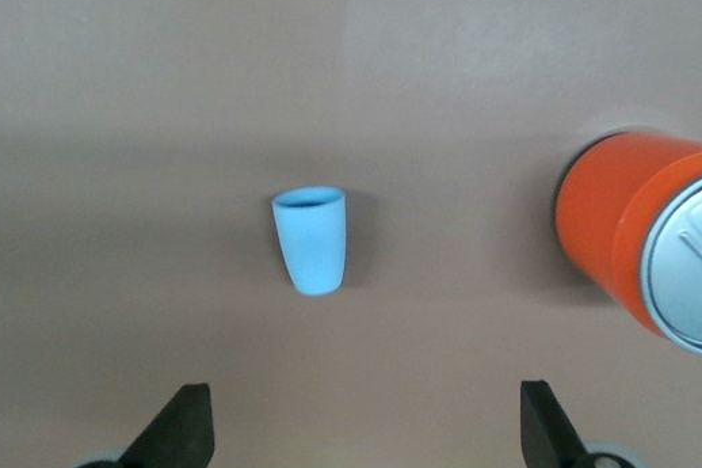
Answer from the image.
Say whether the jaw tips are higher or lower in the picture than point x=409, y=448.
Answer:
Higher
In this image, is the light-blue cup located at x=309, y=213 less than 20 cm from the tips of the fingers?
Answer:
No
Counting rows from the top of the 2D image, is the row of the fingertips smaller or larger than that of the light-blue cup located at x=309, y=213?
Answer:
Larger
